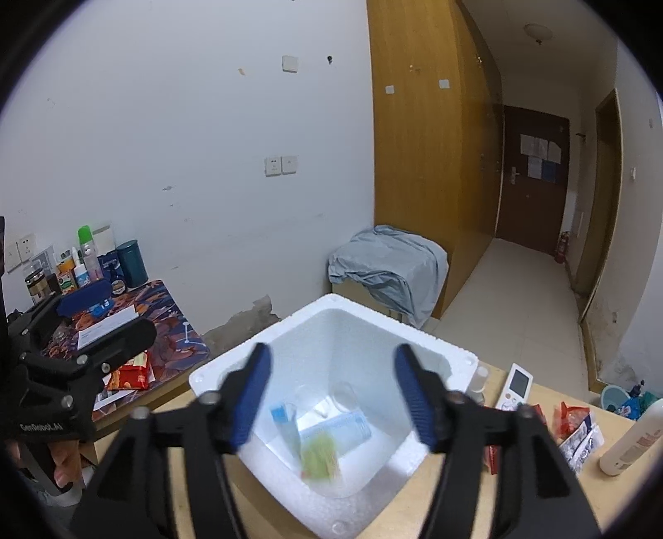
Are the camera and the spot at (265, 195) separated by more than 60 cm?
Yes
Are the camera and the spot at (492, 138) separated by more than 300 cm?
No
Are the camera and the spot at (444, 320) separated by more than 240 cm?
No
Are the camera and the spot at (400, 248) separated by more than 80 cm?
Yes
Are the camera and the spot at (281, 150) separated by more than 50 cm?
Yes
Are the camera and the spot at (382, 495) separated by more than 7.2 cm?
Yes
